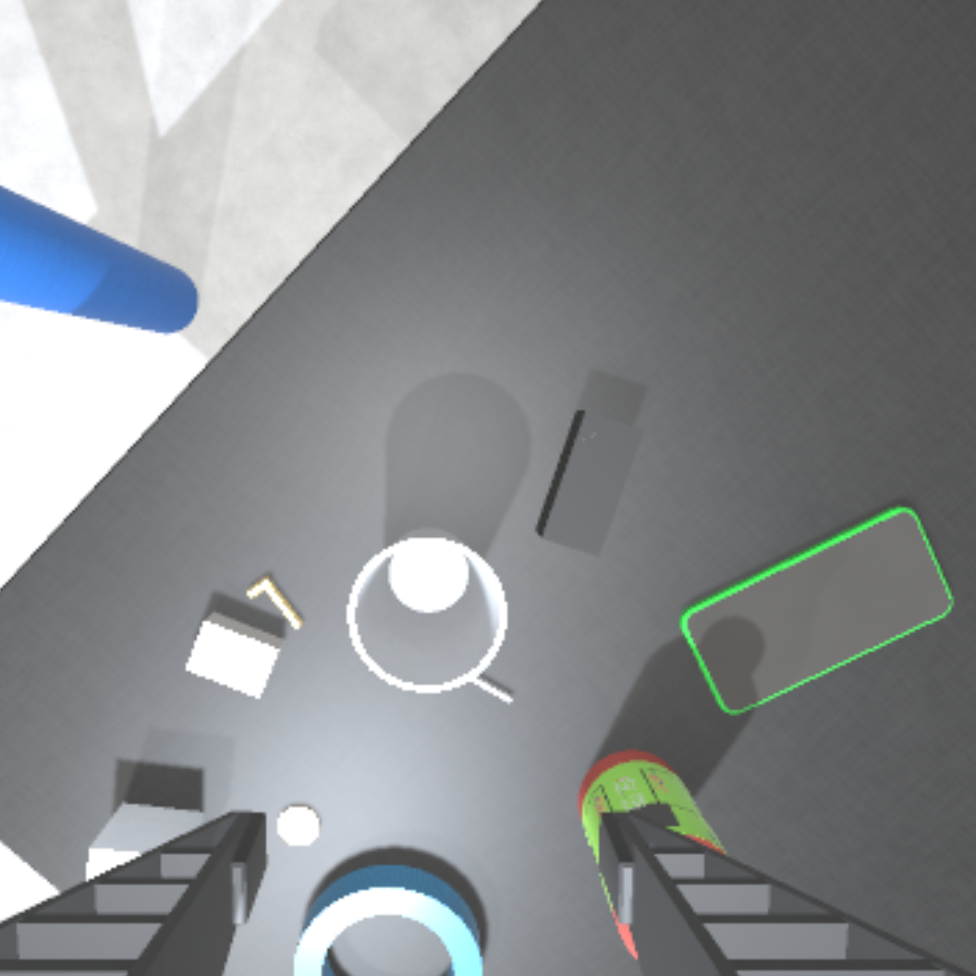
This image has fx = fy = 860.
**Question:** If the gripper were to line up with the phone @ (816,611), would it shift left or right?
**Answer:** right

**Question:** Give the distance from the end effector fingertips to the coin @ (298,824). Answer in cm.
**Answer:** 40.2 cm

**Question:** how do i move the hand so it points straight at the roll of tape @ (386,896), left/right and up/down
Answer in cm.
**Answer:** 2.6 cm left / 21.3 cm down

**Question:** How far must I push the gripper forward so the fingertips line up with the hex key @ (278,600) (cm)?
**Answer:** 34.5 cm

**Question:** how far ahead along the gripper direction is the phone @ (816,611)
Answer in cm.
**Answer:** 34.2 cm

**Question:** Left or right: which way must the jaws travel to line up with the block @ (234,655)?
**Answer:** left

